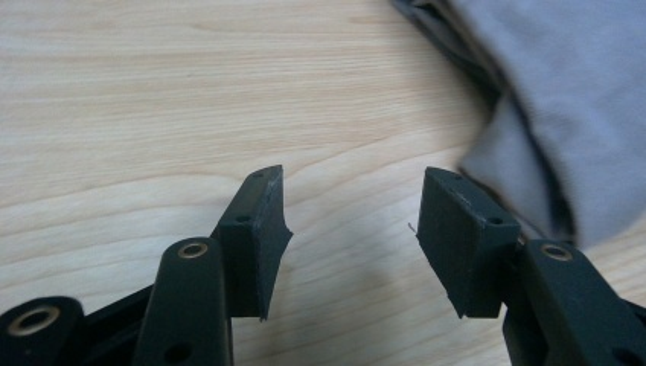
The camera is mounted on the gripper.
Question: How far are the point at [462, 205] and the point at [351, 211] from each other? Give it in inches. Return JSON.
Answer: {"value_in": 2.2}

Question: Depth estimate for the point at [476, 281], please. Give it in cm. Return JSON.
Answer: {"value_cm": 7.4}

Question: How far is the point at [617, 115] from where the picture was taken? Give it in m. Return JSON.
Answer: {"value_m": 0.160}

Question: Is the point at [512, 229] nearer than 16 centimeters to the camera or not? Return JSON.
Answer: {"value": true}

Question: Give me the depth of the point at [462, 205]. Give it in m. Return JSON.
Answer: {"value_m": 0.078}

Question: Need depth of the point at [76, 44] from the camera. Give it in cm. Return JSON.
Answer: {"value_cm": 16.0}

